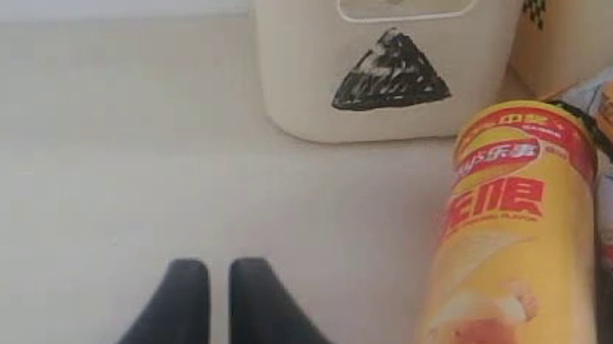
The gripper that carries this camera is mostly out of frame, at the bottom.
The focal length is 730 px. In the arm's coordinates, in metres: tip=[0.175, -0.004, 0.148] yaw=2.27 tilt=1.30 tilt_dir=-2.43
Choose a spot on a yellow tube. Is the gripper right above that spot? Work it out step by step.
Yellow tube: pixel (506, 280)
Where the gripper would land: below the picture
Offset right in the picture ≈ 0.100 m
Offset up in the picture ≈ 0.112 m
Picture right, in the arm's axes = (cos(yaw), sin(yaw)) = (cos(2.27), sin(2.27)) = (-0.644, 0.765)
Picture up, in the arm's axes = (-sin(yaw), cos(yaw)) = (-0.765, -0.644)
Move = offset right × picture right + offset up × picture up = 0.100 × (-0.644, 0.765) + 0.112 × (-0.765, -0.644) = (-0.150, 0.004) m
New position = tip + move = (0.175, -0.004) + (-0.150, 0.004) = (0.025, 0.000) m
Distance to move = √((-0.150)² + 0.004²) = 0.150 m
Lined up (within 0.02 m)? 0.150 ≥ 0.02, so no
